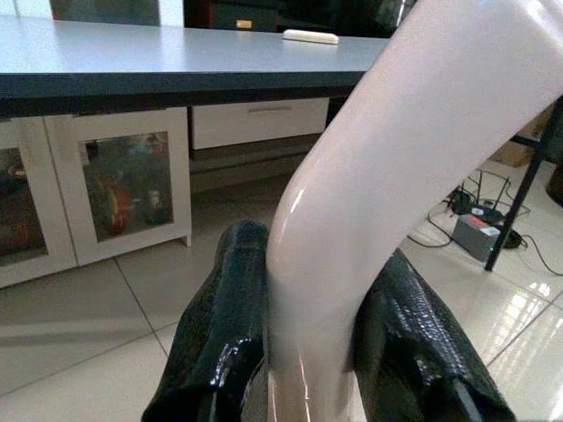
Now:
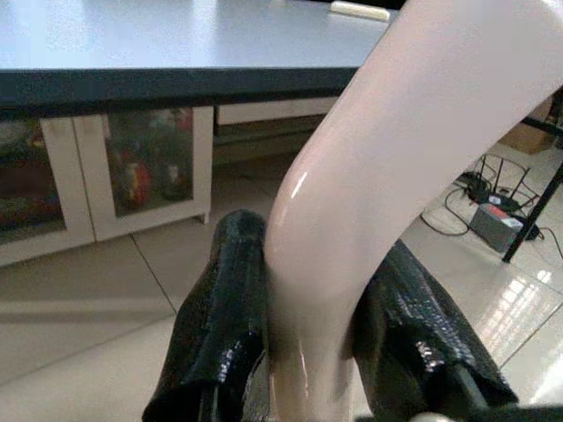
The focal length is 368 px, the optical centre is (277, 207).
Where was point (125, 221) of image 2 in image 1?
[106, 245]
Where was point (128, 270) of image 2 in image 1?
[108, 292]
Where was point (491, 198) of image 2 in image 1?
[474, 210]
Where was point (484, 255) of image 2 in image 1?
[466, 264]
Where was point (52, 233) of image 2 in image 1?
[34, 259]
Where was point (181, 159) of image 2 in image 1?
[160, 184]
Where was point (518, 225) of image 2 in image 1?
[497, 233]
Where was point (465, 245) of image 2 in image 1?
[447, 255]
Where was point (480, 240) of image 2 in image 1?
[462, 250]
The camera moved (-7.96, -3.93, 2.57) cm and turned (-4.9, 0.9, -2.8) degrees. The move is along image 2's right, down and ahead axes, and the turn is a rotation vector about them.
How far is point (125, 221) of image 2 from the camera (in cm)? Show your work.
Match in image 1: (106, 245)
Lens distortion: small
With the camera's turn undone = (106, 245) rotated by (4.9, -0.9, 2.8) degrees = (99, 205)
Disparity in x = 99 - 125 = -26 px
Pixels from centre = 99 - 277 = -178 px
Depth = (focal length * move right - pixels from centre * move ahead) / disparity = (368 * (-7.96) - (-178) * 2.57) / (-26) = (-2929.28 - (-457.46)) / (-26) = -2471.82 / (-26) = 95.1 cm
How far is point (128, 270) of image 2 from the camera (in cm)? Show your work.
Match in image 1: (108, 292)
Lens distortion: small
With the camera's turn undone = (108, 292) rotated by (4.9, -0.9, 2.8) degrees = (100, 252)
Disparity in x = 100 - 128 = -28 px
Pixels from centre = 100 - 277 = -177 px
Depth = (focal length * move right - pixels from centre * move ahead) / disparity = (368 * (-7.96) - (-177) * 2.57) / (-28) = (-2929.28 - (-454.89)) / (-28) = -2474.39 / (-28) = 88.4 cm
